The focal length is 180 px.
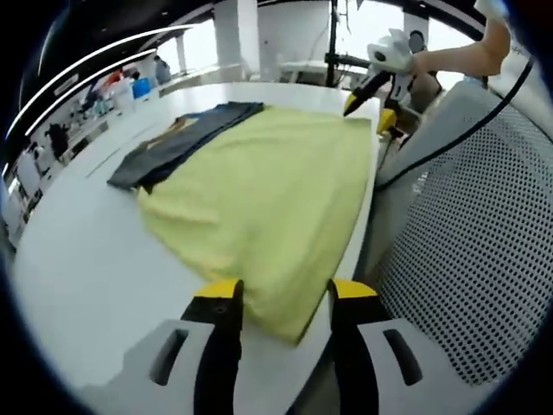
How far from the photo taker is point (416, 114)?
1.083 metres

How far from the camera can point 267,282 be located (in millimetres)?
116

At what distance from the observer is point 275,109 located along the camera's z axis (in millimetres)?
361

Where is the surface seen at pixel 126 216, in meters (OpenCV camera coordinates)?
(-0.194, 0.015, 0.164)

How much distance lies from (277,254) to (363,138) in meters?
0.236

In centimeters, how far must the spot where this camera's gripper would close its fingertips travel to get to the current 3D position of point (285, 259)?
1.2

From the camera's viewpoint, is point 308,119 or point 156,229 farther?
point 308,119

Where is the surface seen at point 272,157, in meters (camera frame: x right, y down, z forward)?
(-0.015, -0.058, 0.222)

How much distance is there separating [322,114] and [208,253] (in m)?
0.331

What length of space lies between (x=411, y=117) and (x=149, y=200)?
1.697 m

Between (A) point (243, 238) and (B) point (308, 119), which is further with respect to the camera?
(B) point (308, 119)

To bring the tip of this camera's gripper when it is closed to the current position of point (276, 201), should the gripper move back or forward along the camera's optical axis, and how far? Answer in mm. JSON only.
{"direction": "forward", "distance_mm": 47}

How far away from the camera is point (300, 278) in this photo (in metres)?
0.118

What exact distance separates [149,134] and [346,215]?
1.548ft

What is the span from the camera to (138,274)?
0.120 m

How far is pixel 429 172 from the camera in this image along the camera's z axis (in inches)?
4.66

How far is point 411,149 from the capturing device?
0.158m

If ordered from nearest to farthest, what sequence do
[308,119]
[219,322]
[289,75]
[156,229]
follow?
[219,322] < [156,229] < [308,119] < [289,75]

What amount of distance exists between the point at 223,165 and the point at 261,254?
0.133 metres

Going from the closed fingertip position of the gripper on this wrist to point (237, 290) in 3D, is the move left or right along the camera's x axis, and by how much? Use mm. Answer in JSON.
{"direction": "left", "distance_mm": 25}

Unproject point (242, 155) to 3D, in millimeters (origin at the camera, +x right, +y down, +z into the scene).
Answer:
(-55, -64, 230)

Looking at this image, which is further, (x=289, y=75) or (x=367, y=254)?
(x=289, y=75)

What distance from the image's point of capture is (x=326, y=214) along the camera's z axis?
15.9 centimetres

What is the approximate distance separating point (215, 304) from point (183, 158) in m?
0.226

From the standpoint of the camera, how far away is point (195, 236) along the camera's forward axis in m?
0.143

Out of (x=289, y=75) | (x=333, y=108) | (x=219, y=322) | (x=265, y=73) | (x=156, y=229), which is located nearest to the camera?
(x=219, y=322)

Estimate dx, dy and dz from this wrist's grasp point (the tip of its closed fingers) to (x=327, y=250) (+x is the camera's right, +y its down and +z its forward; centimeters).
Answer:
(3.6, -1.5, 1.1)
